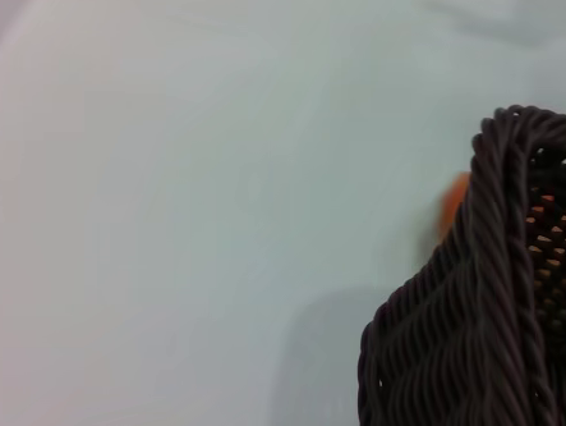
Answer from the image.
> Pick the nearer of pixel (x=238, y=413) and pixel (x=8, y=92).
pixel (x=238, y=413)
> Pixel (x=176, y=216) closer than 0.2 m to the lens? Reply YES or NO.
NO
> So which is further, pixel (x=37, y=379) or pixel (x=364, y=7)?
pixel (x=364, y=7)
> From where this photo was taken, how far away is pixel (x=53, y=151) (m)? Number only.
0.40
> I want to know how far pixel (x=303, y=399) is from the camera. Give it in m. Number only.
0.34
